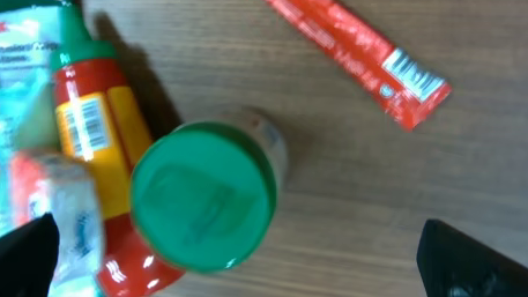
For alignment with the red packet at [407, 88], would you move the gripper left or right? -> Right!
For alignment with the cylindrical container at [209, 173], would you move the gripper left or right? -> Left!
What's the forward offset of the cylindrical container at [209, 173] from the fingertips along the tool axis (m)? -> Close to 0.06 metres.
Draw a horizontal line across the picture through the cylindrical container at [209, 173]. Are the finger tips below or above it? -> The finger tips appear below the cylindrical container at [209, 173] in the picture.
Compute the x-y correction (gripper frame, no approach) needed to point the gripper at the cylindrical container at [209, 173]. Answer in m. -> Move 0.01 metres left and 0.03 metres down.
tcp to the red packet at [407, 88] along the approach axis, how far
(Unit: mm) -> Close to 123 millimetres.
